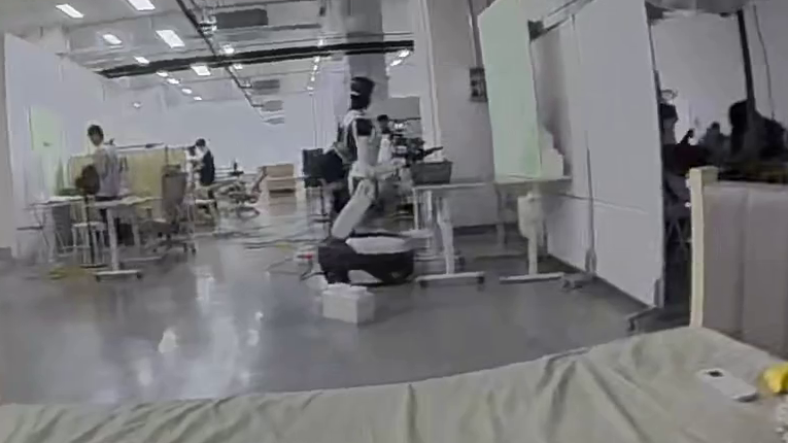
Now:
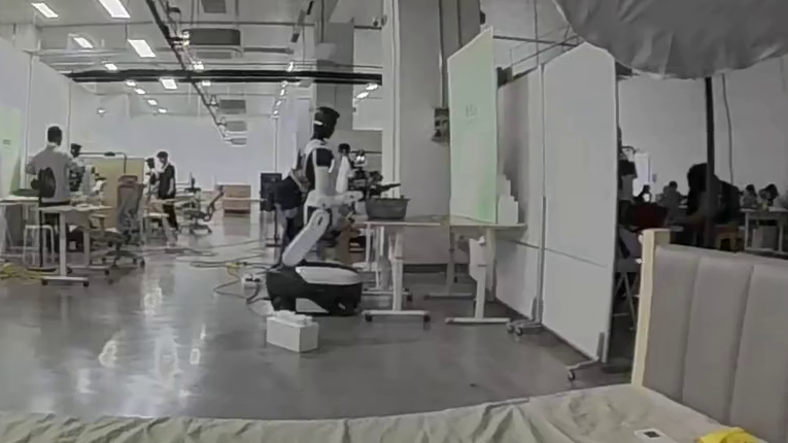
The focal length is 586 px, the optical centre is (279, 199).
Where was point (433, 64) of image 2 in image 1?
[463, 24]
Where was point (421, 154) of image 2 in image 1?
[460, 115]
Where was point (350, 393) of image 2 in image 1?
[411, 359]
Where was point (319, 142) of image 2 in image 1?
[358, 113]
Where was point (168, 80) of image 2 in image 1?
[200, 67]
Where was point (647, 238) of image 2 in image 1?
[694, 179]
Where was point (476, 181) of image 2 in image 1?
[518, 138]
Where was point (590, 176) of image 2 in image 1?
[631, 122]
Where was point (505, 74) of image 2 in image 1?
[536, 28]
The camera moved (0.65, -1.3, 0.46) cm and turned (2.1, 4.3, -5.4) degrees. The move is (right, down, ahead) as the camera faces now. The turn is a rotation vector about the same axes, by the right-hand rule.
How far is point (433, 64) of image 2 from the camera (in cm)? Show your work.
In image 1: (463, 24)
Lens distortion: too large to triangulate
Estimated depth ≈ 624.3 cm
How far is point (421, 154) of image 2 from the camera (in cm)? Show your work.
In image 1: (460, 115)
Lens distortion: small
Without the rotation = (460, 115) rotated by (-2.1, -4.3, 5.4) degrees = (418, 153)
Shift in x = 418 - 421 = -3 px, too small to triangulate
Estimated depth ≈ 610.4 cm
